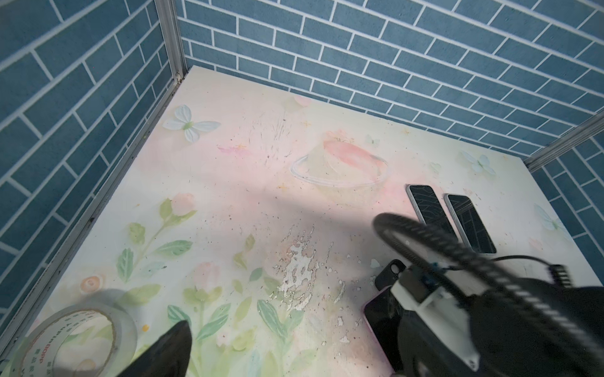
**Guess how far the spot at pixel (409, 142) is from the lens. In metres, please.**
0.64 m.

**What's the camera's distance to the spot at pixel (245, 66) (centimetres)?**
59 cm.

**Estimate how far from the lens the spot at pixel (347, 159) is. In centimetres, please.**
54 cm.

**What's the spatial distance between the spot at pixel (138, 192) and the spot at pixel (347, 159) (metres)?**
0.45 m.

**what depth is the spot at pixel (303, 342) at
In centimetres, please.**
32 cm.

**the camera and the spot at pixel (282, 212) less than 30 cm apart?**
No.

